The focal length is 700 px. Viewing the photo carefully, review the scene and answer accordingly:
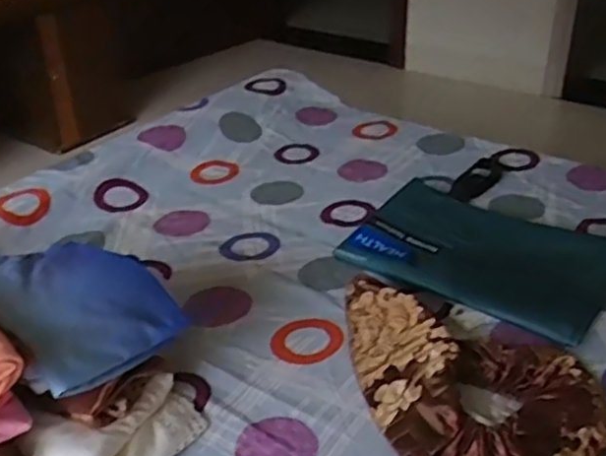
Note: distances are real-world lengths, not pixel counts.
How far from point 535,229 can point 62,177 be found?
79.0 cm

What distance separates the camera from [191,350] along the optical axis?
2.946ft

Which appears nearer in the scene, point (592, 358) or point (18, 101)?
point (592, 358)

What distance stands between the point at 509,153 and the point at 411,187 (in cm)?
25.2

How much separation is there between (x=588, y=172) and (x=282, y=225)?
547 millimetres

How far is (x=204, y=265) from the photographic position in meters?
1.076

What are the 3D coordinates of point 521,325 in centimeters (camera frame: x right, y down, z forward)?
(28.9, 12.9, 92.5)

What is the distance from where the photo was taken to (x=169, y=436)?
77.0 centimetres

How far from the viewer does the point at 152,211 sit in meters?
1.225

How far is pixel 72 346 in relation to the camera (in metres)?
0.681

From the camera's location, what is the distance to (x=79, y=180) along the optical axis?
122.8 centimetres

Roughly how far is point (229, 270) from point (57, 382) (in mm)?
420

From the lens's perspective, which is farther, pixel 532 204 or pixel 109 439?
pixel 532 204

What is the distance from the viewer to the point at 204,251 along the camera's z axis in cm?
111.6

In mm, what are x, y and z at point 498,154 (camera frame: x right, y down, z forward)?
(371, -140, 1340)

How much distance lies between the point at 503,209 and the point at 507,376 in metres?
0.400

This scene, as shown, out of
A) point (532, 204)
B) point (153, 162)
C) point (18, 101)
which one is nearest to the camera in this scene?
point (532, 204)

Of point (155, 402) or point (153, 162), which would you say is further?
point (153, 162)

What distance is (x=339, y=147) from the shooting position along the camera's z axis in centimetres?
137.3

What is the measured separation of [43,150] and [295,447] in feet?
6.485

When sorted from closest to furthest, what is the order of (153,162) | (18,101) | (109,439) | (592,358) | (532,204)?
1. (109,439)
2. (592,358)
3. (532,204)
4. (153,162)
5. (18,101)

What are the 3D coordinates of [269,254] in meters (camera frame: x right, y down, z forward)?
(-0.053, 0.042, 1.105)

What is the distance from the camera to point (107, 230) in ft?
3.779
